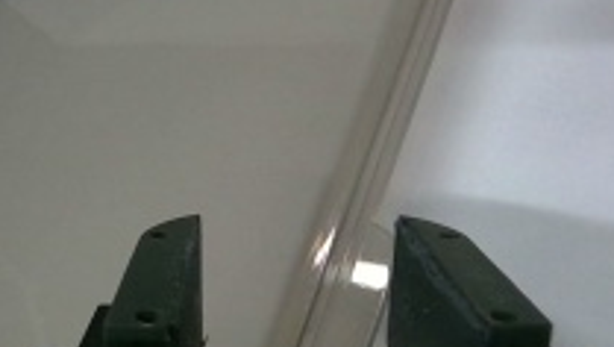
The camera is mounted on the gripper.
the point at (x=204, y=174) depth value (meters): 0.155
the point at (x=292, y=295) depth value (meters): 0.110
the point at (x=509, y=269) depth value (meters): 0.114
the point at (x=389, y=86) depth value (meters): 0.125
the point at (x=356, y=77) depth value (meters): 0.131
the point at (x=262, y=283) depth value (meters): 0.119
